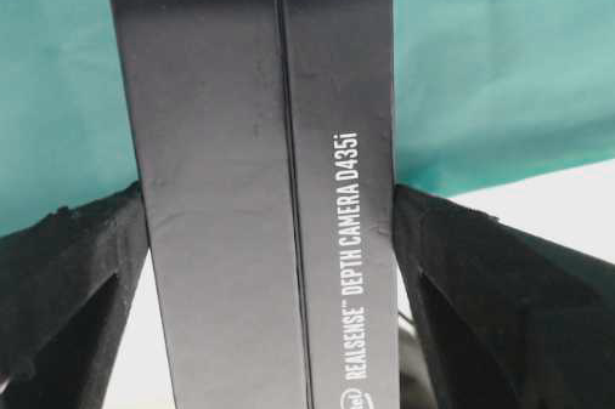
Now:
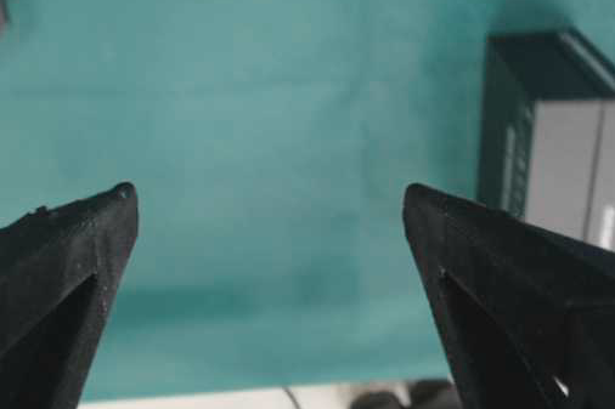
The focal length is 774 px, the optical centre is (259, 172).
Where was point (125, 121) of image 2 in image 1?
out of view
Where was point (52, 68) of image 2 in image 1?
out of view
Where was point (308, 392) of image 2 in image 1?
hidden
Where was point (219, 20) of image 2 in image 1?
out of view
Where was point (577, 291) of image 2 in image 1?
on the gripper
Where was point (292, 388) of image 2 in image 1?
hidden
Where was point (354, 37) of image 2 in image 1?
out of view
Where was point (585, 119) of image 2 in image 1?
out of view
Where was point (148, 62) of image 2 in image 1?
out of view
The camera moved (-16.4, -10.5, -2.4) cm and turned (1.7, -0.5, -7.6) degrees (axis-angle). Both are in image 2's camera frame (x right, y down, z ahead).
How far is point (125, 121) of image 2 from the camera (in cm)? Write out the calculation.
Same point in image 1: out of view, so can't triangulate
Depth ≈ 43.9 cm
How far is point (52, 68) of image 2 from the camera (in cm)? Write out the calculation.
Same point in image 1: out of view, so can't triangulate
Depth ≈ 42.1 cm
